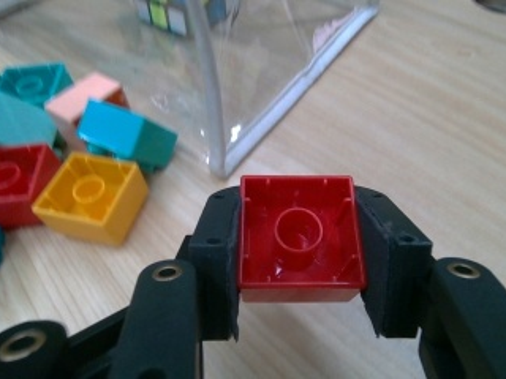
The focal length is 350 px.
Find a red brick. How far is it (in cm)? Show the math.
Location: (301, 239)
Edges: (302, 176), (302, 300)
Apparent size = 300 - 176 = 124 px
Actual size: about 3.4 cm
Depth = focal length * actual size / apparent size = 350 * 3.4 / 124 = 9.6 cm
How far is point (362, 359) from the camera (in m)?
0.125
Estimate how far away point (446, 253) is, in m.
0.150
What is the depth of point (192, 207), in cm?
16.4
